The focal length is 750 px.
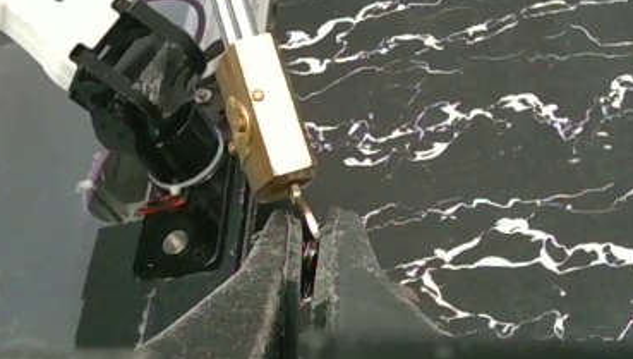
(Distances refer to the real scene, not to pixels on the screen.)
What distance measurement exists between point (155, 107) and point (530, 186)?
25.7cm

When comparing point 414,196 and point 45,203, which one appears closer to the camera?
point 414,196

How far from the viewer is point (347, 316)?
8.9cm

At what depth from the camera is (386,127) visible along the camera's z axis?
565mm

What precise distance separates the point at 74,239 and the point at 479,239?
32.6 centimetres

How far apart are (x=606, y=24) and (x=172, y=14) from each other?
43.0 cm

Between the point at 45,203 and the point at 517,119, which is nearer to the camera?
the point at 517,119

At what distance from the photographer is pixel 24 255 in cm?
62.2

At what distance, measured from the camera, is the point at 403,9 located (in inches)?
25.26

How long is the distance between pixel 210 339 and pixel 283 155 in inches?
2.10

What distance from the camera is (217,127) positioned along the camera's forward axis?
0.60 meters

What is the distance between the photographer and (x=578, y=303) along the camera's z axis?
0.43 m

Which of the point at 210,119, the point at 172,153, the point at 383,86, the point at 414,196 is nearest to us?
the point at 414,196

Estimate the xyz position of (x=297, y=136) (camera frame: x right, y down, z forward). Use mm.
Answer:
(-3, -8, 135)

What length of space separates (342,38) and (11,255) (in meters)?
0.33

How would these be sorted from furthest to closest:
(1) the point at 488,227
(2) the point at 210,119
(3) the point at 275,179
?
1. (2) the point at 210,119
2. (1) the point at 488,227
3. (3) the point at 275,179

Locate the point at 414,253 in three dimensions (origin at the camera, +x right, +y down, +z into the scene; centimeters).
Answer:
(6.5, 4.8, 49.0)

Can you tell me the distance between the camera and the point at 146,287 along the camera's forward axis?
0.55m

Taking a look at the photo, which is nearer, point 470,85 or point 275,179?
point 275,179

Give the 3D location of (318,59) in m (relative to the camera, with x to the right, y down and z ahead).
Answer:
(0.002, -0.104, 0.640)

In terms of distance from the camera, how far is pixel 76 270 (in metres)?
0.59

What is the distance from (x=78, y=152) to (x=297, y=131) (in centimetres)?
58.2

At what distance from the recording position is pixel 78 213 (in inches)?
24.70
